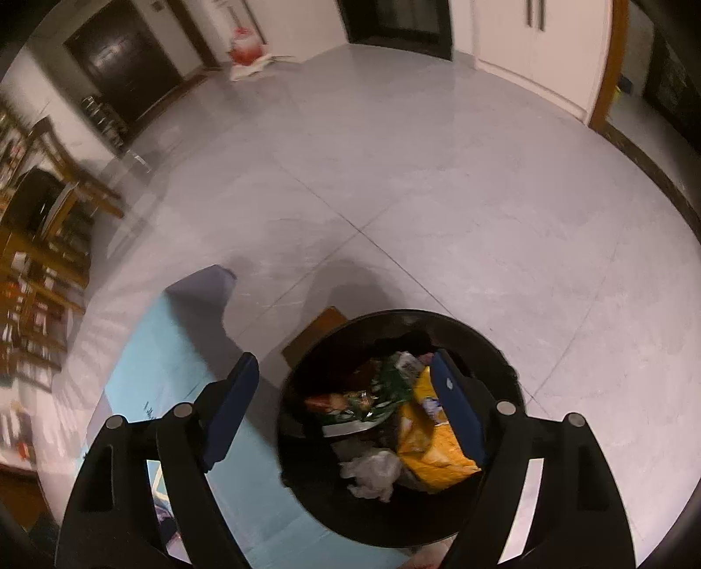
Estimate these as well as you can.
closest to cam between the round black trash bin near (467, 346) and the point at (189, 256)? the round black trash bin near (467, 346)
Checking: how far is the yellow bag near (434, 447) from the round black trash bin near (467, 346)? around 9.6 cm
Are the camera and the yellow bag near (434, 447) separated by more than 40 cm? no
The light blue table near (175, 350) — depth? around 30.9 cm
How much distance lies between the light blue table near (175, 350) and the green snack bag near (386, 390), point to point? around 27.8 cm
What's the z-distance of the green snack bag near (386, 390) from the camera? around 26.2 cm
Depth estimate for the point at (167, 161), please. around 125.6 cm
